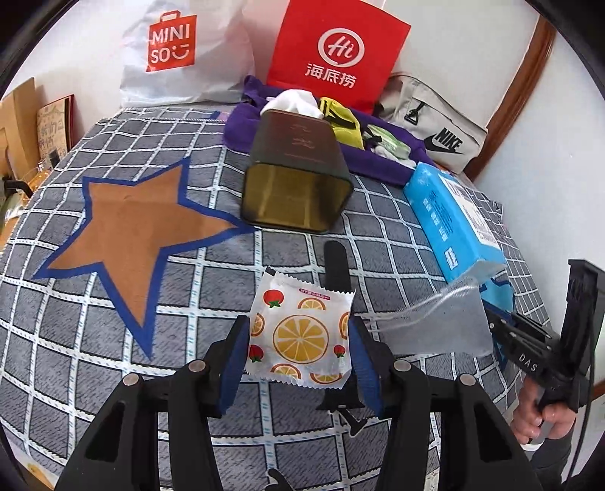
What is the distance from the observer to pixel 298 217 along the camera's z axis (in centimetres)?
18.7

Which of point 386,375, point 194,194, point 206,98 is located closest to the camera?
point 386,375

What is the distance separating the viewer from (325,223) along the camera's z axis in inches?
7.65

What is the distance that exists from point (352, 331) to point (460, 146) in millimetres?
594

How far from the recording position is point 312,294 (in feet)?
0.425

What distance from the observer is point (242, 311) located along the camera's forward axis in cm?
14.4

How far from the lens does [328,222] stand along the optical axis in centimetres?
19.4

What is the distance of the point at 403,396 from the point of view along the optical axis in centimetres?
6.0

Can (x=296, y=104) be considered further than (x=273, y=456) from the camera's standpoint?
Yes

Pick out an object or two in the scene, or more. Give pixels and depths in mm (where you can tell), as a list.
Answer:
- red paper bag (337,49)
- orange star (136,230): 151 mm
- white MINISO bag (178,49)
- fruit-print sachet (301,340): 117 mm
- checked bedcover (114,378)

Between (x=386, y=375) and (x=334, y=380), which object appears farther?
(x=334, y=380)

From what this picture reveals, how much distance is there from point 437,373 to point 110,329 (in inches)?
9.79

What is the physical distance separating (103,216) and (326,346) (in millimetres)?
205

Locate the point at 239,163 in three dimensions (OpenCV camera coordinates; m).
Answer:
(-0.065, -0.107, 0.230)

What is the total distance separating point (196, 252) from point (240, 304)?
5.2cm

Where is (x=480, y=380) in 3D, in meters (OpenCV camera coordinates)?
(0.190, 0.123, 0.163)

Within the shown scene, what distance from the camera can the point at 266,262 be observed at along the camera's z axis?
17.2 cm

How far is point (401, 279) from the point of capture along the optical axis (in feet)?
0.668
